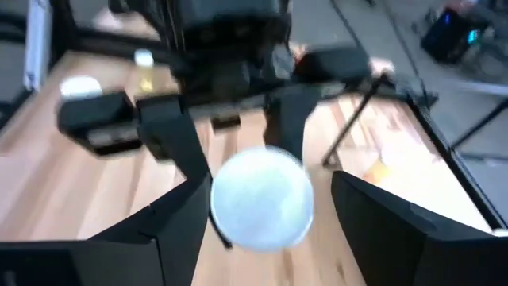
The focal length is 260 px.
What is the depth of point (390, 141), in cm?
50.0
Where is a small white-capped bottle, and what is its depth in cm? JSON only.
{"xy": [144, 59], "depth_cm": 41.5}
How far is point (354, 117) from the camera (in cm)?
34.6
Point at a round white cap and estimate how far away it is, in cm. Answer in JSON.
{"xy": [262, 199], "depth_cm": 11.0}
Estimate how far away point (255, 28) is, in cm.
13.1
